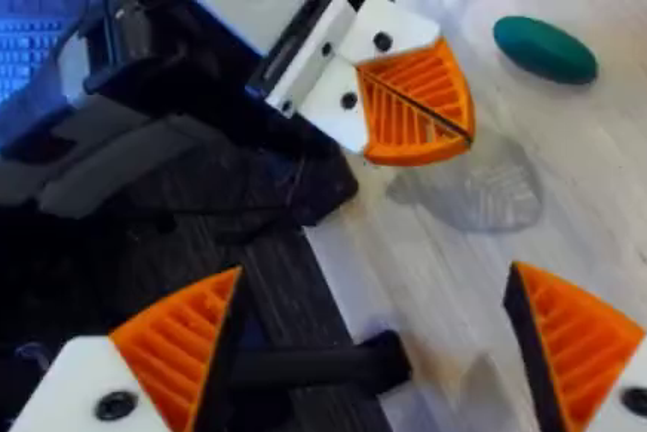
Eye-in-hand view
length (the vegetable at (545, 49)) - 9 centimeters.
camera range to the vegetable at (545, 49) - 42 centimeters.
